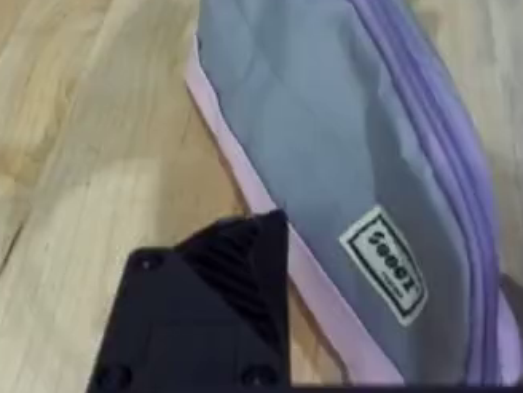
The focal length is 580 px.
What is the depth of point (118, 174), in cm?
27.5
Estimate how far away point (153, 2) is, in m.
0.341
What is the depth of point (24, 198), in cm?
26.4
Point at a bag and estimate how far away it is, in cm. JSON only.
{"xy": [321, 87], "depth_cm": 22.1}
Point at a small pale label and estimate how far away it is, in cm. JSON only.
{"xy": [375, 242], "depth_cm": 20.5}
